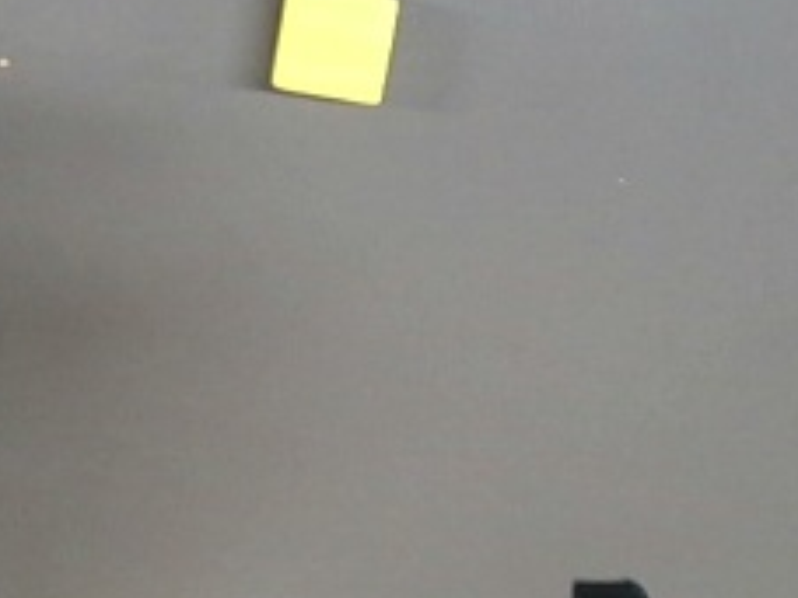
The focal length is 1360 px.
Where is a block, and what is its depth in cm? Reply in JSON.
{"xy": [337, 43], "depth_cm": 60.2}
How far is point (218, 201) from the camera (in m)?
0.66
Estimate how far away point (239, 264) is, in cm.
66.6
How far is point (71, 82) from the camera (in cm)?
65.4
